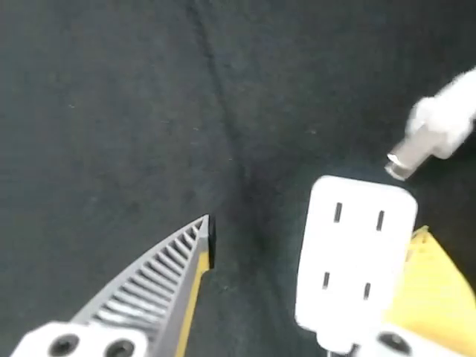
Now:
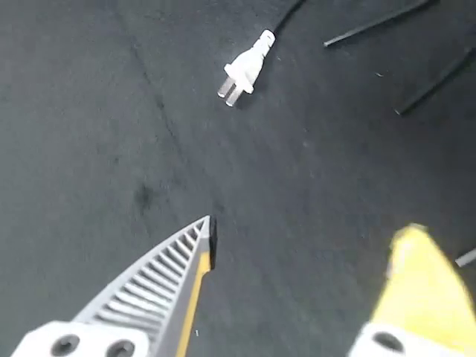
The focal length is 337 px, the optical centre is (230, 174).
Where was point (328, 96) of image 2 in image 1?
out of view
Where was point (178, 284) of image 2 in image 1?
on the gripper
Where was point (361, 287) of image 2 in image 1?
out of view
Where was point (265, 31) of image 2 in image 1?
out of view
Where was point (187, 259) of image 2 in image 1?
on the gripper
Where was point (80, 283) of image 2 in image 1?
out of view
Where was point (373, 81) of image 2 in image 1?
out of view
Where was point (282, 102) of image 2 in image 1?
out of view
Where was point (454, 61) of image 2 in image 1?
out of view
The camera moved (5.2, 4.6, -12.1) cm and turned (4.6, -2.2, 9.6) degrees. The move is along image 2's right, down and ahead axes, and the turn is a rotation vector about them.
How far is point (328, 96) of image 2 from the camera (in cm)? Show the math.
Same point in image 1: out of view, so can't triangulate
Estimated depth ≈ 21.4 cm
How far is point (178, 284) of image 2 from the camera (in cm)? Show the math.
Same point in image 1: it moves with the camera, so can't triangulate
Estimated depth ≈ 9.4 cm
